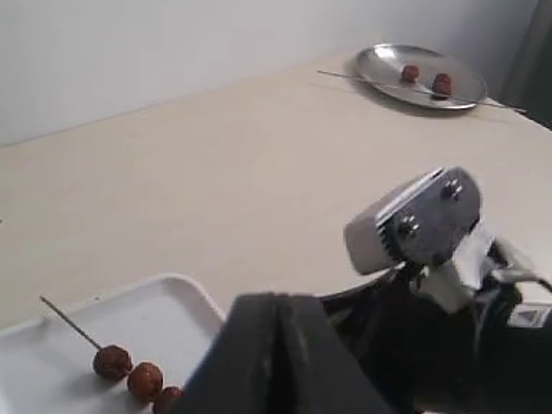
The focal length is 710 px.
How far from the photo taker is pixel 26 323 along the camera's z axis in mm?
563

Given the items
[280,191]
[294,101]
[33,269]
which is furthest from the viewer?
[294,101]

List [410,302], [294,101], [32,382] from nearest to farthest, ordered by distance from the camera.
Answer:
[410,302], [32,382], [294,101]

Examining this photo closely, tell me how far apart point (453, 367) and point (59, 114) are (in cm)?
55.2

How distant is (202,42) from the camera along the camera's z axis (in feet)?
2.821

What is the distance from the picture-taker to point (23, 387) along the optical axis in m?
0.526

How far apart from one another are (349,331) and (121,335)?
251 mm

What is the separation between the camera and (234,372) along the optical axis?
9.1 cm

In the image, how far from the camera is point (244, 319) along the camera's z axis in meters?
0.106

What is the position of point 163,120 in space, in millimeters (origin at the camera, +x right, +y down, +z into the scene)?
(-135, -104, 845)

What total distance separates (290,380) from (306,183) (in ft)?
2.298

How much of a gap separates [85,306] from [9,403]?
98 millimetres

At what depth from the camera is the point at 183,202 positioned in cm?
72.6

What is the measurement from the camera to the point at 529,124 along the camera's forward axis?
992 mm

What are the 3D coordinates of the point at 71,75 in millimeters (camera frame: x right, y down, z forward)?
(-220, -141, 755)

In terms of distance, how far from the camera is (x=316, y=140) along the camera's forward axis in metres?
0.864

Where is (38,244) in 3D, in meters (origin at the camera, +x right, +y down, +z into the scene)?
(-0.214, 0.033, 0.645)

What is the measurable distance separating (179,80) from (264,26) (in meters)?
0.141

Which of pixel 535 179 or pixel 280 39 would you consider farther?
pixel 280 39

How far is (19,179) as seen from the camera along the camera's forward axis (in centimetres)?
71.2

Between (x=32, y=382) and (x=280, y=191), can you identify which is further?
(x=280, y=191)

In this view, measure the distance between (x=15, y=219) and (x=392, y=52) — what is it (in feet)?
2.137

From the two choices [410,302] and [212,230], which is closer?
[410,302]
